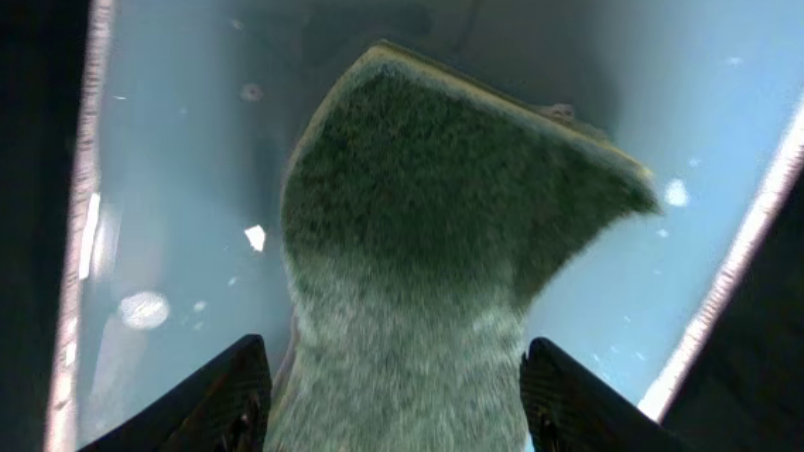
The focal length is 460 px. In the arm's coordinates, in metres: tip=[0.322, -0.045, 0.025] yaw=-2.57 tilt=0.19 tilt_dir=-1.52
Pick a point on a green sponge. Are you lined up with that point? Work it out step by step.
Green sponge: pixel (437, 226)
Where the gripper would land: (389, 341)
Gap right in the picture ≈ 0.010 m
Gap up in the picture ≈ 0.027 m
Picture right, in the arm's axes = (cos(yaw), sin(yaw)) = (cos(-2.57), sin(-2.57)) = (-0.841, -0.541)
Picture up, in the arm's axes = (-sin(yaw), cos(yaw)) = (0.541, -0.841)
Move = gap right * picture right + gap up * picture up = 0.010 * (-0.841, -0.541) + 0.027 * (0.541, -0.841) = (0.006, -0.028) m
Target = tip + move = (0.322, -0.045) + (0.006, -0.028) = (0.328, -0.073) m
Length of the move = sqrt(0.006^2 + (-0.028)^2) = 0.029 m
Lined up (within 0.02 m)? 0.029 >= 0.02, so no
